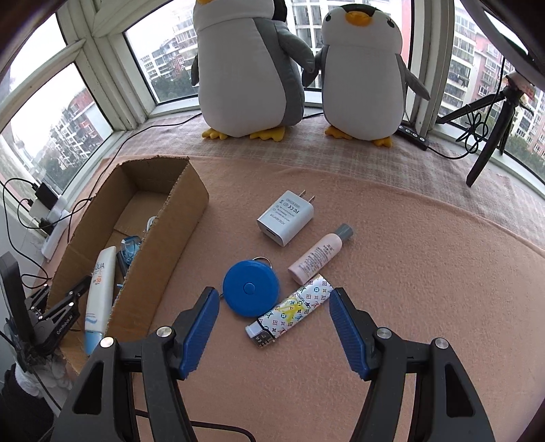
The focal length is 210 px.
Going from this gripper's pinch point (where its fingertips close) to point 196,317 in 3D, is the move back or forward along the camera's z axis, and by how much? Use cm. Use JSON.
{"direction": "back", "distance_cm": 4.6}

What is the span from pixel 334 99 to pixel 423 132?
0.571ft

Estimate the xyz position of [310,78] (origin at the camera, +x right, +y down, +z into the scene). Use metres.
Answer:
(0.053, -0.227, 0.237)

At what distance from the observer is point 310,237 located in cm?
20.9

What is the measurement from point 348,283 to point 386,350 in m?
0.121

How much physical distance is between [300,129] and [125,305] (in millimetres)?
337

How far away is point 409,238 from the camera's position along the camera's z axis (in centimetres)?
19.0

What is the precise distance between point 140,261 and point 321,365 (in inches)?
6.96

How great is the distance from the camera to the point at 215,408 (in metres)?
0.137

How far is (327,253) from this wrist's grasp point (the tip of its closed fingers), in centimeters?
7.1

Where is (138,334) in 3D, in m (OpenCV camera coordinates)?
(-0.135, 0.098, 0.162)

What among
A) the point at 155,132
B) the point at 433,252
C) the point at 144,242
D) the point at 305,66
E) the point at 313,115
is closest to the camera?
the point at 144,242

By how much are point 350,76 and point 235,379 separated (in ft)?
1.156

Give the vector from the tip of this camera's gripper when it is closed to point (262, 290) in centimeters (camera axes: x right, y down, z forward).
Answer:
(-1.0, 0.9, 4.3)

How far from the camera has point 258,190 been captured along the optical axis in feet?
0.820

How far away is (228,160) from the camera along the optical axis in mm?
289

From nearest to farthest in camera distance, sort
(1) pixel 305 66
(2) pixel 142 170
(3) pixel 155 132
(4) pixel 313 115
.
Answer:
(1) pixel 305 66 → (2) pixel 142 170 → (4) pixel 313 115 → (3) pixel 155 132

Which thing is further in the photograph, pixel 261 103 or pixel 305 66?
pixel 261 103

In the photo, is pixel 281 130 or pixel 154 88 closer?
pixel 281 130

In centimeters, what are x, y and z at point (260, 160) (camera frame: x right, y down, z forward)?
(-1.8, -10.7, 28.2)

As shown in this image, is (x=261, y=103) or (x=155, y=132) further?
(x=155, y=132)

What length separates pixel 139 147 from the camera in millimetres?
392

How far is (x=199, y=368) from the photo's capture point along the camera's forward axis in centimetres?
15.9

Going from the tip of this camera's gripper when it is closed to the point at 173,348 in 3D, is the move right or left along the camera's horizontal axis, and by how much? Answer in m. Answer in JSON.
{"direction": "left", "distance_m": 0.039}

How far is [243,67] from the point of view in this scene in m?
0.212

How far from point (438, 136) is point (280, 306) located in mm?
392

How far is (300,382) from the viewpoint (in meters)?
0.144
